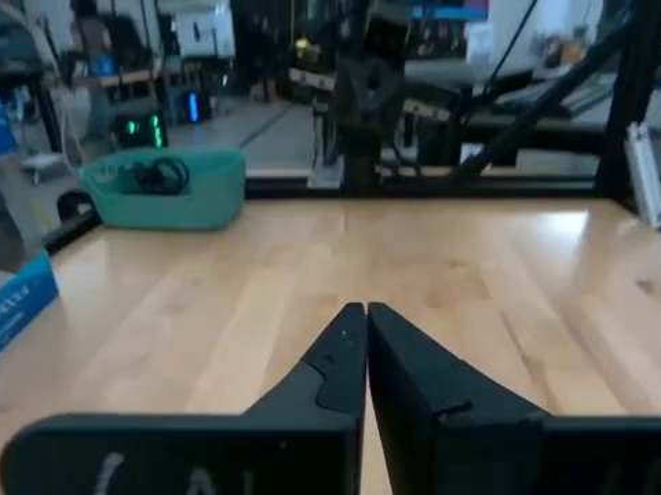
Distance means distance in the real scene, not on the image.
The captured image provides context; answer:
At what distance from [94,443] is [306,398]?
32mm

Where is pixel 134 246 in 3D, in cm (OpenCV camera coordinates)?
(-24.0, -0.1, 53.8)

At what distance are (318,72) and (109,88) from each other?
4852mm

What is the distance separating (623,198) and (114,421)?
737 millimetres

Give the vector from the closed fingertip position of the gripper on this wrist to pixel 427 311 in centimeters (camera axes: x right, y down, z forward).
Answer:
(7.7, 3.6, 28.0)

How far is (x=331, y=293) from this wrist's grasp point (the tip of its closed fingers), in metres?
0.313

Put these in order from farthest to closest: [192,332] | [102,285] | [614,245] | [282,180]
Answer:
[282,180], [614,245], [102,285], [192,332]

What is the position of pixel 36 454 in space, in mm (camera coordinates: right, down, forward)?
(-24, 17, 35)

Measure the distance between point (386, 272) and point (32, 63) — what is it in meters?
4.629

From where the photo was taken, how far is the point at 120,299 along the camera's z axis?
424mm

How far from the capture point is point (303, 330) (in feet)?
1.209

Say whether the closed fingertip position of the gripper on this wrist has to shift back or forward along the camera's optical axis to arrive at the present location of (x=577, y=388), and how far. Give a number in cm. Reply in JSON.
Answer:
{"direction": "forward", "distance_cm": 18.9}

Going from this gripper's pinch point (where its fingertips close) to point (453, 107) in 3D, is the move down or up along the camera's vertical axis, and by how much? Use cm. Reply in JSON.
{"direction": "up", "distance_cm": 16.4}

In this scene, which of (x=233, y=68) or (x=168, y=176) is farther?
(x=233, y=68)

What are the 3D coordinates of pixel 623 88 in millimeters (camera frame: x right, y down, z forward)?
(383, -208, 589)

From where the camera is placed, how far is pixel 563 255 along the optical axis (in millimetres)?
481

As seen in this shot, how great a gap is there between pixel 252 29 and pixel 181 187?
5554 mm

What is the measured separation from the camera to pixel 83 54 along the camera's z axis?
4233 mm

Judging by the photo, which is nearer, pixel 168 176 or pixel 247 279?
pixel 247 279

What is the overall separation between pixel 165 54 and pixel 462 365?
227.88 inches

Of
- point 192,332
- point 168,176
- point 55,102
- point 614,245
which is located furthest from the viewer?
point 55,102

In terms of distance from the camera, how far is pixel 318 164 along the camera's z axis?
78.6 cm

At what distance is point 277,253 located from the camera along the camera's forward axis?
19.93 inches

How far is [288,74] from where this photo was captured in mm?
458

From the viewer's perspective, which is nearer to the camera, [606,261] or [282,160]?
[606,261]

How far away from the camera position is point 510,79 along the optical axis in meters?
1.054

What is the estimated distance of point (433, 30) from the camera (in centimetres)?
129.9
